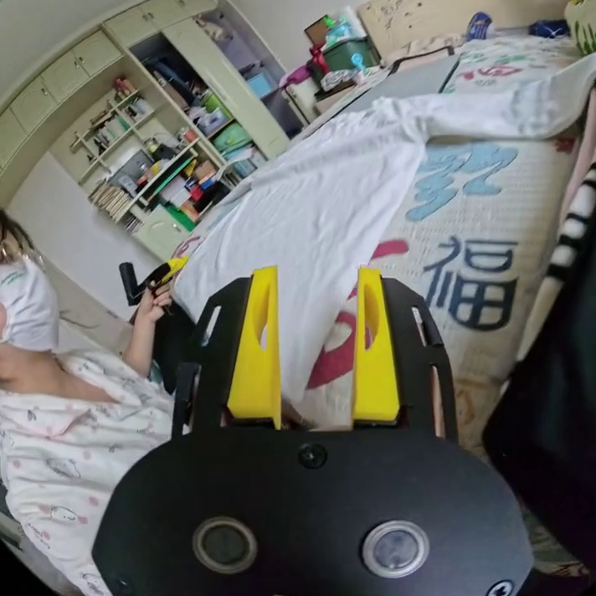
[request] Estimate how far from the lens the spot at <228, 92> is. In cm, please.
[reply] 247.3 centimetres
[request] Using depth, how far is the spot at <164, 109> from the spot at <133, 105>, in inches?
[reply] 23.1 inches
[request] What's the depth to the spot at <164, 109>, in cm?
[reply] 230.4 centimetres
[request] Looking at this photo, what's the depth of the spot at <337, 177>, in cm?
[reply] 46.0 centimetres
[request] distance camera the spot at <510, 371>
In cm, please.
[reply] 14.5 centimetres
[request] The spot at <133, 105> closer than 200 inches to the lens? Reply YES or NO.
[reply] YES
